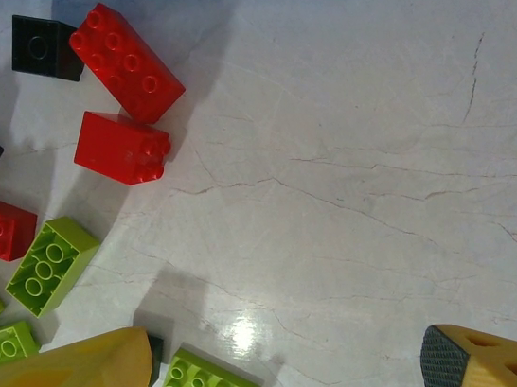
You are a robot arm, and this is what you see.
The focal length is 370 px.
Which way must the red block at (109, 46) move to reach the green brick at (10, 343), left or right?
Answer:
Left.
Is the width of the red block at (109, 46) under 0.08 metres? (Y/N)
Answer:
Y.
Does the lime-green brick at (62, 248) come in wider than 0.072 metres? (Y/N)
Answer:
N.
If the lime-green brick at (62, 248) had to go to where the red block at (109, 46) is, what would the move be in the camera's left/right, up/down and forward/back directions? Report lengths in metres.
Answer:
Right: 0.045 metres, up: 0.118 metres, back: 0.032 metres.
On screen, must the green brick at (10, 343) move down or up to reach the small black plastic cube brick at (42, 51)?
Answer:
Up.
